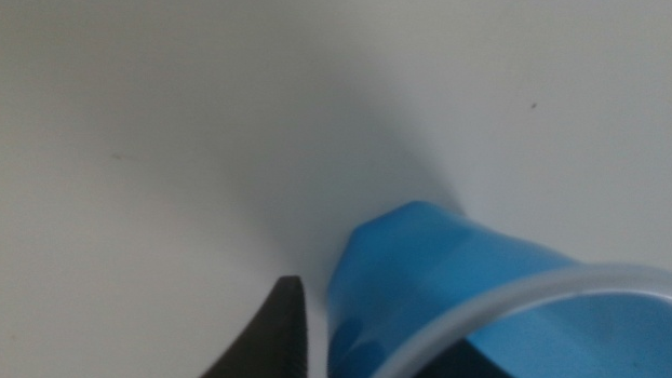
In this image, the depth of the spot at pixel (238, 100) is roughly 11.6 centimeters.
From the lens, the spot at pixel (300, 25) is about 11.5 centimeters away.
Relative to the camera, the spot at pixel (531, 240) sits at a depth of 13.6 centimeters.
